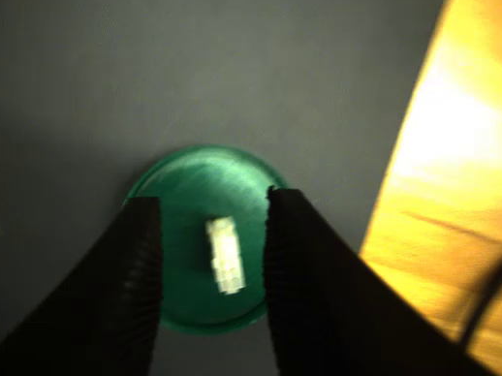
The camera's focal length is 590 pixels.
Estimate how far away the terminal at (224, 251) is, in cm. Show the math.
Actual span ≈ 2.6 cm
Endpoints: (219, 218), (231, 294)
Span in the image = sqrt((231 - 219)^2 + (294 - 218)^2) = 77 px
Depth = focal length * actual span / span in the image = 590 * 2.6 / 77 = 19.9 cm
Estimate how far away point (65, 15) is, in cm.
19.7
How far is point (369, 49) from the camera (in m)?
0.205
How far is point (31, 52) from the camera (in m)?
0.198
